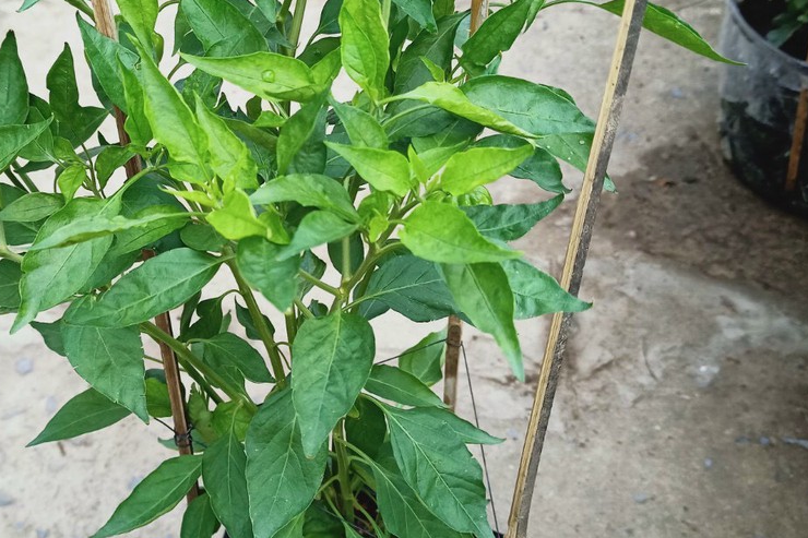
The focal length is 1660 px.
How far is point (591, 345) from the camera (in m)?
1.839
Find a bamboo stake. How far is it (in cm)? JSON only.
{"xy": [133, 167], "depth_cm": 104.7}
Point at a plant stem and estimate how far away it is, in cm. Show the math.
Pixel: (261, 325)
Endpoints: (233, 261), (284, 382)
Span in the image = √((284 − 233)² + (382 − 261)²) = 131 px
Actual span ≈ 8.8 cm
Depth = focal length × actual span / span in the image = 1660 × 8.8 / 131 = 111.5 cm
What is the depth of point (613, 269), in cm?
195.4
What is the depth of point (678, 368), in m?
1.793
